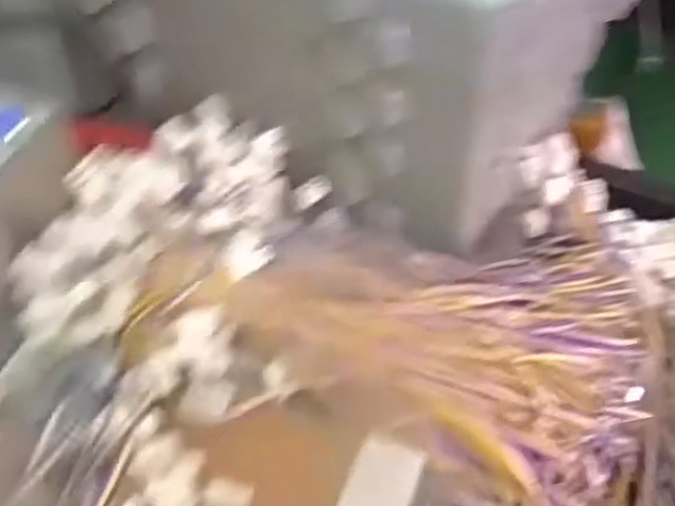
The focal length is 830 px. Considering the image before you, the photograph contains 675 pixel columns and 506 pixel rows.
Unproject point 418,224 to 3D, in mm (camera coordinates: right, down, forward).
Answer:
(63, -22, 633)

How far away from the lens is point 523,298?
587mm

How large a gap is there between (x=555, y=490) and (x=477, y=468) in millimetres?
76

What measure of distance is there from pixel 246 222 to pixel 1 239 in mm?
152

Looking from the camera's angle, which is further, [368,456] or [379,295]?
[379,295]

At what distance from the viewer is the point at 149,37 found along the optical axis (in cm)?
66.7

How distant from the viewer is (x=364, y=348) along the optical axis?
1.746ft

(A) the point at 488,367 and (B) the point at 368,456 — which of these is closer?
(B) the point at 368,456

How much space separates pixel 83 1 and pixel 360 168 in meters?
0.248

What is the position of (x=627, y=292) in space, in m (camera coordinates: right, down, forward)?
(0.232, 0.031, 0.648)

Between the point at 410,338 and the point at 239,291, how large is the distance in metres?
0.115

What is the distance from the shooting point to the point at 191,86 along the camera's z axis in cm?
68.5

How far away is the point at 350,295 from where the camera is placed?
54.0cm

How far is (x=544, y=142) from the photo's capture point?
715 mm

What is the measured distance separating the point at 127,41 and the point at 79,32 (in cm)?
3.9

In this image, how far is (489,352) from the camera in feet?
1.821

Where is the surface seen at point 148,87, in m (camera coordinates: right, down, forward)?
(-0.158, -0.139, 0.702)

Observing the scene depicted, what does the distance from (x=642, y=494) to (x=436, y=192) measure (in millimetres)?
309

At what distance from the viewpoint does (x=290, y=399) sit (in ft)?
1.763

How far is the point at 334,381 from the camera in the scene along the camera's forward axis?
52.7 cm
